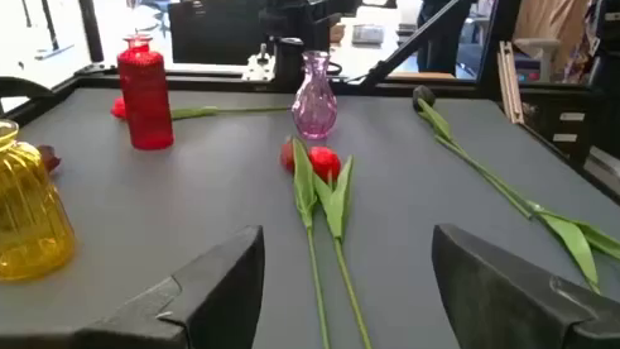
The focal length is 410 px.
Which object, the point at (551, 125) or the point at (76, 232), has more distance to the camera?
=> point at (551, 125)
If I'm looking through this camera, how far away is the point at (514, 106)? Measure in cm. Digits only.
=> 66.4
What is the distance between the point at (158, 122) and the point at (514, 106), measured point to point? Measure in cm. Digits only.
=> 54.6
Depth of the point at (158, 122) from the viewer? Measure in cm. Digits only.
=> 49.4
